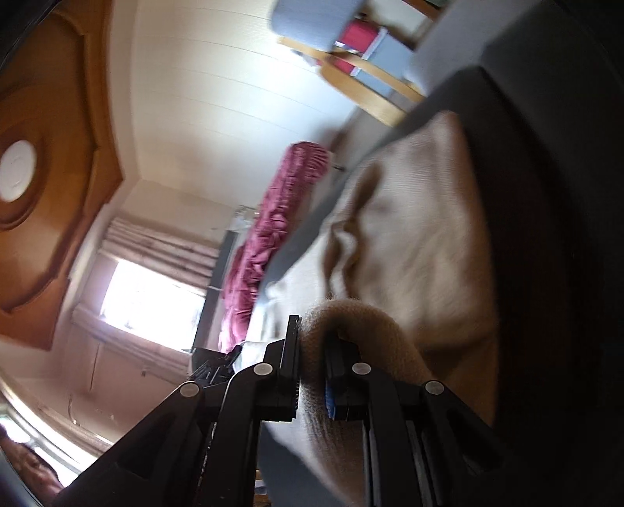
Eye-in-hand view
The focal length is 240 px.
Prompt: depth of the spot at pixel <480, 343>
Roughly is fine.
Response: I'd estimate 0.09 m.

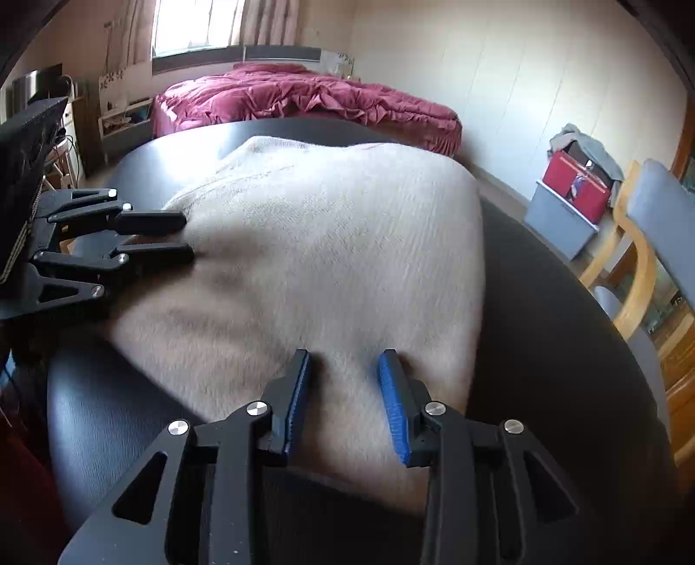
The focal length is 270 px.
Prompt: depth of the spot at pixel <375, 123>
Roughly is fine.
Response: I'd estimate 1.02 m.

